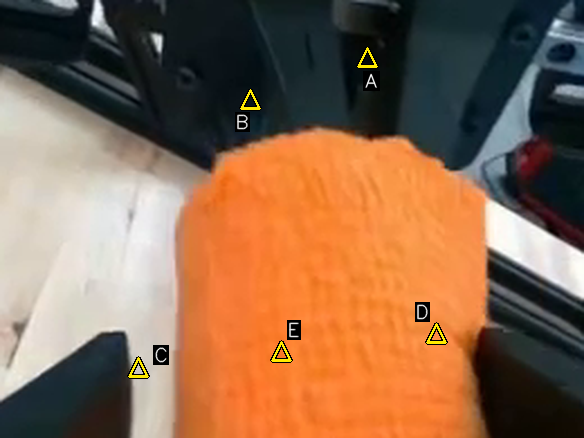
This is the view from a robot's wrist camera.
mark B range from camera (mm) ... 156
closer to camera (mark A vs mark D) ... mark D
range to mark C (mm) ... 434
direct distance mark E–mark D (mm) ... 21
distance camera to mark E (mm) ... 92
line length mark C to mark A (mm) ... 315
